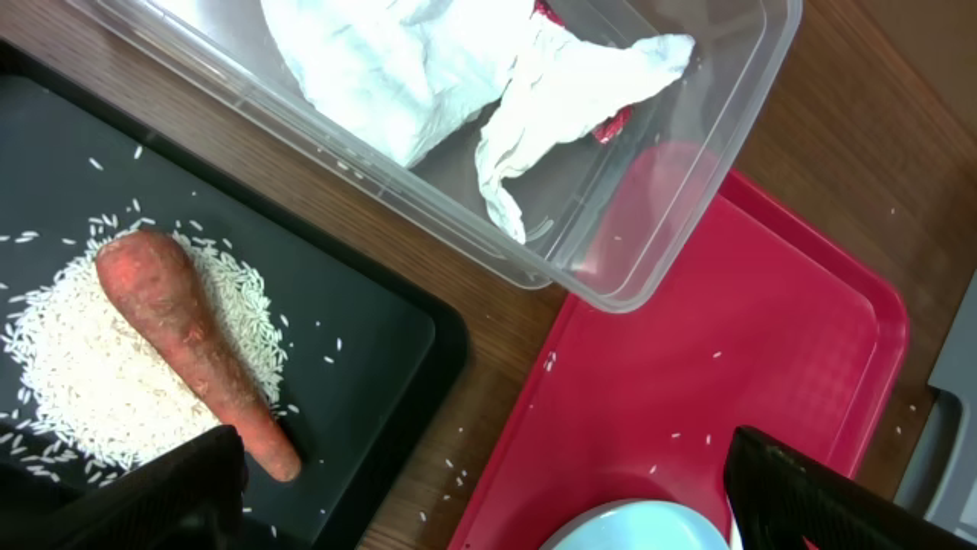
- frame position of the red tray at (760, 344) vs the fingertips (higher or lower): higher
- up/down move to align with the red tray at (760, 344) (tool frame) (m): down by 0.14
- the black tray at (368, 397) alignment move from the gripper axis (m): left by 0.07, down by 0.12
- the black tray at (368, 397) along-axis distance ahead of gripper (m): 0.16
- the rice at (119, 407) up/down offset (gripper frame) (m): down by 0.10
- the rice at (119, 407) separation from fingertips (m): 0.24
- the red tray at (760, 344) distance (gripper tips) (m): 0.35
